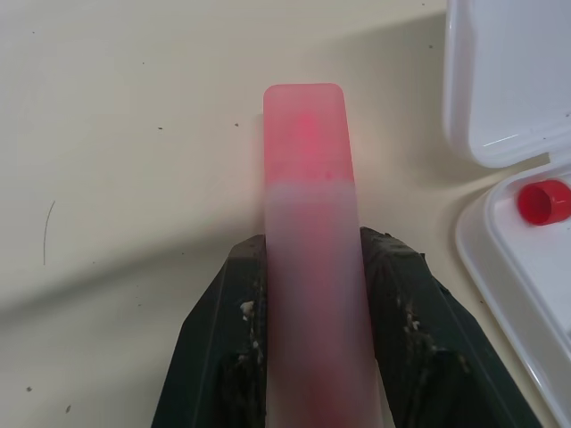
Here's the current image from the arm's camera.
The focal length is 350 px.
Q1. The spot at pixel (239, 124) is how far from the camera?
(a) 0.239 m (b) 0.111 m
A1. b

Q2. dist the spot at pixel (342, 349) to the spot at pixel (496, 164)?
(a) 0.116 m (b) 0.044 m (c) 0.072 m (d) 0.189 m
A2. c

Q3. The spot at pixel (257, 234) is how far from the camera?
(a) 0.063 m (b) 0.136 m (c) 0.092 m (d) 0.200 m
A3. c

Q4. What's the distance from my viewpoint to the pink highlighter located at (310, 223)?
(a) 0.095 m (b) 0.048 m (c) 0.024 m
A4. a

